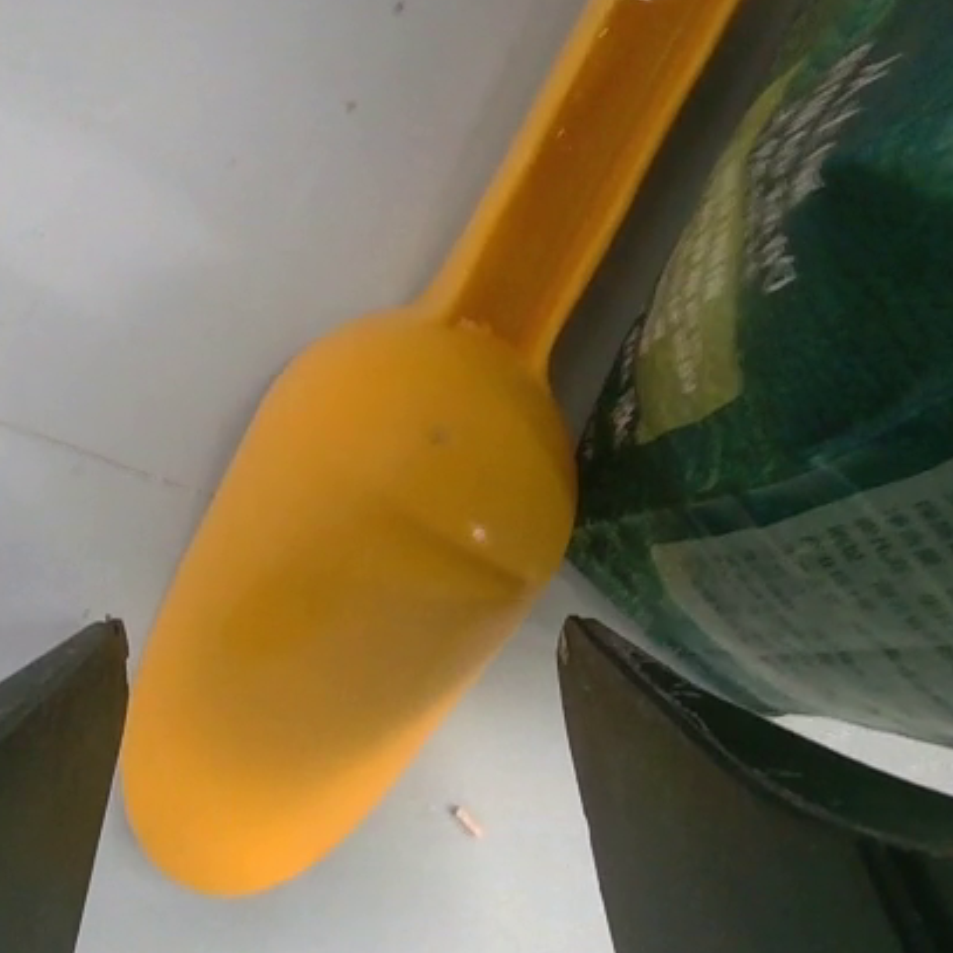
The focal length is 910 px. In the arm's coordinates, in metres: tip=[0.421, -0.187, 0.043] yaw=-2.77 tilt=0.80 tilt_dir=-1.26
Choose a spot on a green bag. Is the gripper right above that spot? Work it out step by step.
Green bag: at (837, 453)
Spot straight below the gripper: (347, 611)
Error right in the picture ≈ 0.050 m
Error up in the picture ≈ 0.027 m
Picture right, in the arm's axes = (cos(yaw), sin(yaw)) = (cos(-2.77), sin(-2.77)) = (-0.932, -0.363)
Picture up, in the arm's axes = (-sin(yaw), cos(yaw)) = (0.363, -0.932)
Move = error right × picture right + error up × picture up = 0.050 × (-0.932, -0.363) + 0.027 × (0.363, -0.932) = (-0.037, -0.043) m
New position = tip + move = (0.421, -0.187) + (-0.037, -0.043) = (0.384, -0.230) m
Distance to move = √((-0.037)² + (-0.043)²) = 0.057 m
Lined up (within 0.02 m)? 0.057 ≥ 0.02, so no
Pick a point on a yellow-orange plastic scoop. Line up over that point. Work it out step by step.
Yellow-orange plastic scoop: at (387, 523)
Spot straight below the gripper: (347, 611)
Error right in the picture ≈ 0.006 m
Error up in the picture ≈ 0.015 m
Picture right, in the arm's axes = (cos(yaw), sin(yaw)) = (cos(-2.77), sin(-2.77)) = (-0.932, -0.363)
Picture up, in the arm's axes = (-sin(yaw), cos(yaw)) = (0.363, -0.932)
Move = error right × picture right + error up × picture up = 0.006 × (-0.932, -0.363) + 0.015 × (0.363, -0.932) = (0.000, -0.016) m
New position = tip + move = (0.421, -0.187) + (0.000, -0.016) = (0.421, -0.203) m
Distance to move = √(0.000² + (-0.016)²) = 0.016 m
Lined up before moving (within 0.02 m)? 0.016 < 0.02, so yes
